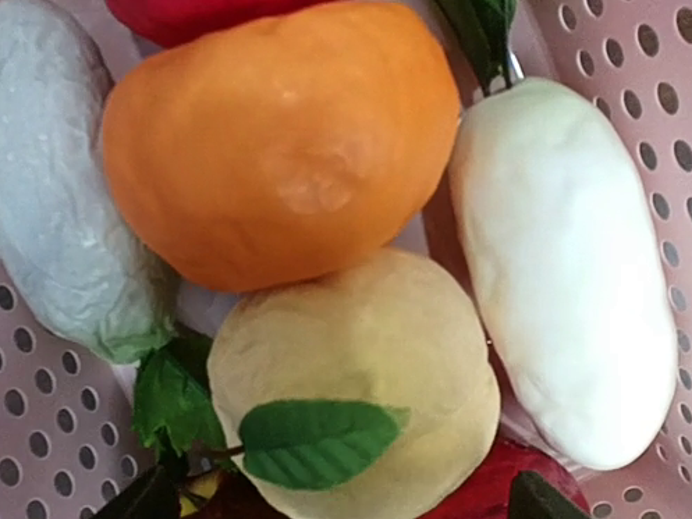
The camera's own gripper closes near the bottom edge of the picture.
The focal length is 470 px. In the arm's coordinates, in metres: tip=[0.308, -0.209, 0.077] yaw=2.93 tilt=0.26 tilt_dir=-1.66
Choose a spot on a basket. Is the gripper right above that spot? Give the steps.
Basket: pixel (660, 117)
Going straight down, the gripper lands at: (342, 498)
Error right in the picture: about 0.079 m
Error up in the picture: about 0.085 m
Picture right, in the arm's axes = (cos(yaw), sin(yaw)) = (cos(2.93), sin(2.93)) = (-0.978, 0.210)
Picture up, in the arm's axes = (-sin(yaw), cos(yaw)) = (-0.210, -0.978)
Move = error right * picture right + error up * picture up = 0.079 * (-0.978, 0.210) + 0.085 * (-0.210, -0.978) = (-0.095, -0.067) m
Target = tip + move = (0.308, -0.209) + (-0.095, -0.067) = (0.213, -0.276) m
Length of the move = sqrt((-0.095)^2 + (-0.067)^2) = 0.116 m
Lined up (within 0.02 m)? 0.116 >= 0.02, so no
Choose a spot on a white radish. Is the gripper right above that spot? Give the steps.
White radish: pixel (570, 270)
Going straight down, the gripper lands at: (342, 498)
Error right in the picture: about 0.052 m
Error up in the picture: about 0.047 m
Picture right, in the arm's axes = (cos(yaw), sin(yaw)) = (cos(2.93), sin(2.93)) = (-0.978, 0.210)
Picture up, in the arm's axes = (-sin(yaw), cos(yaw)) = (-0.210, -0.978)
Move = error right * picture right + error up * picture up = 0.052 * (-0.978, 0.210) + 0.047 * (-0.210, -0.978) = (-0.061, -0.035) m
Target = tip + move = (0.308, -0.209) + (-0.061, -0.035) = (0.247, -0.244) m
Length of the move = sqrt((-0.061)^2 + (-0.035)^2) = 0.070 m
Lined up (within 0.02 m)? 0.070 >= 0.02, so no
